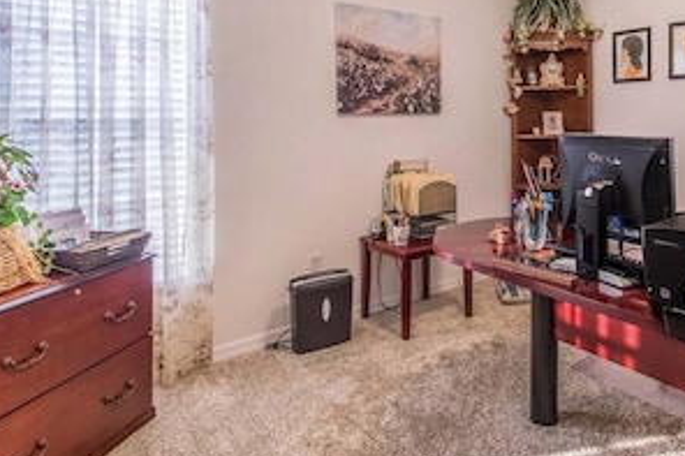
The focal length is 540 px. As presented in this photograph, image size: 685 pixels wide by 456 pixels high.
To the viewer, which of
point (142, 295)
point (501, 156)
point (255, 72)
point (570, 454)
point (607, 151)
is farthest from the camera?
point (501, 156)

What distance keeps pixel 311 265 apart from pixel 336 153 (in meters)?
0.69

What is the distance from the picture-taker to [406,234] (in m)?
3.38

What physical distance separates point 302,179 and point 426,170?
90 centimetres

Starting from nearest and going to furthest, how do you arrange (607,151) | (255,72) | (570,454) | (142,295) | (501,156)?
(607,151), (570,454), (142,295), (255,72), (501,156)

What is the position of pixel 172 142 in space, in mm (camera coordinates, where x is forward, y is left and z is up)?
(2960, 778, 459)

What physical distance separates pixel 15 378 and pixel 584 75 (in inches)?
140

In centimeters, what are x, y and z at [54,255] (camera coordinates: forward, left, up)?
(243, 100, -6)

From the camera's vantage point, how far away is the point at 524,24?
376cm

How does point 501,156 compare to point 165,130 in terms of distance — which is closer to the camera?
point 165,130

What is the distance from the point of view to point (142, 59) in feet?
9.27

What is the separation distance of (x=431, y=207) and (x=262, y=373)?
4.29 feet

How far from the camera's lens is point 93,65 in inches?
108

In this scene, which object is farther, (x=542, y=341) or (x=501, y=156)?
(x=501, y=156)

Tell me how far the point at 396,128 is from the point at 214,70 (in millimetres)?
1203

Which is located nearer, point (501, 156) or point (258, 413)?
point (258, 413)

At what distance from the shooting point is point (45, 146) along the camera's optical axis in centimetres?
272

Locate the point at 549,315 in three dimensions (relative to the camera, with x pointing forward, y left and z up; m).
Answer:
(2.11, -0.84, -0.35)

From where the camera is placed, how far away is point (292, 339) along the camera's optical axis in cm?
327

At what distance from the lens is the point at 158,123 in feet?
9.56

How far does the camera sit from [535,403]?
2248 mm

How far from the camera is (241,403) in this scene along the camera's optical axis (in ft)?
9.19

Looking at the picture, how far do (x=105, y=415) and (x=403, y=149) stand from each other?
211 centimetres
